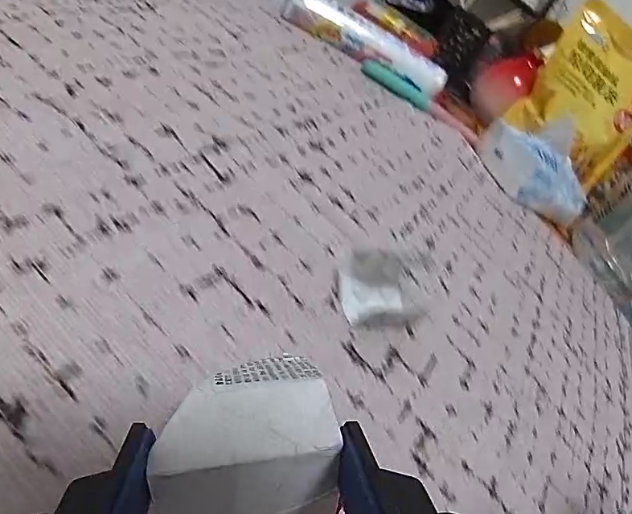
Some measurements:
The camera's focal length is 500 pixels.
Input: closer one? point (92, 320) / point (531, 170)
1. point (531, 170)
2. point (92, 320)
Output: 2
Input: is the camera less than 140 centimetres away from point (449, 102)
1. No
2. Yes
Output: 2
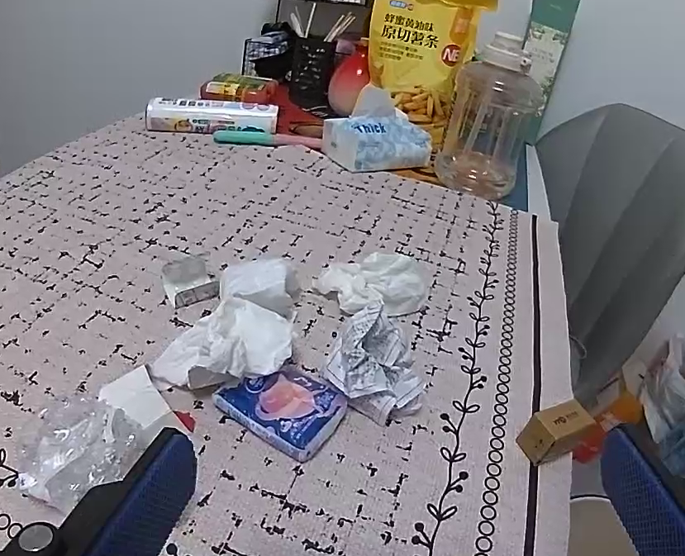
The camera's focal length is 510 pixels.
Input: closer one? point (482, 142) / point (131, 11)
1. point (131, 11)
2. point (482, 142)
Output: 2
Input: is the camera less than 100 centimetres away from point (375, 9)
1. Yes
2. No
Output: 1
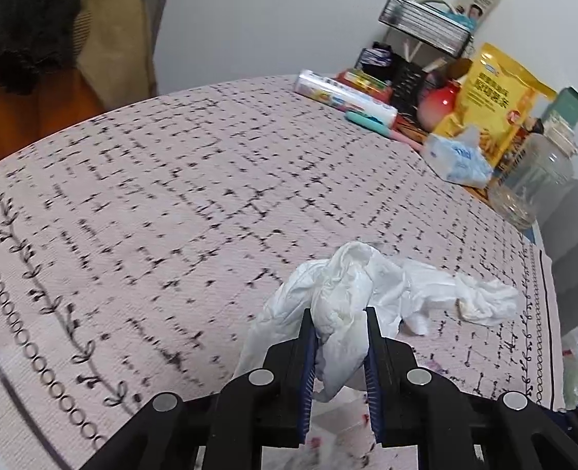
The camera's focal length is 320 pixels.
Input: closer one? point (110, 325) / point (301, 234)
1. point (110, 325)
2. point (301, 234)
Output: 1
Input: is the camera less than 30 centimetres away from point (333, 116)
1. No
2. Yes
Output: 1
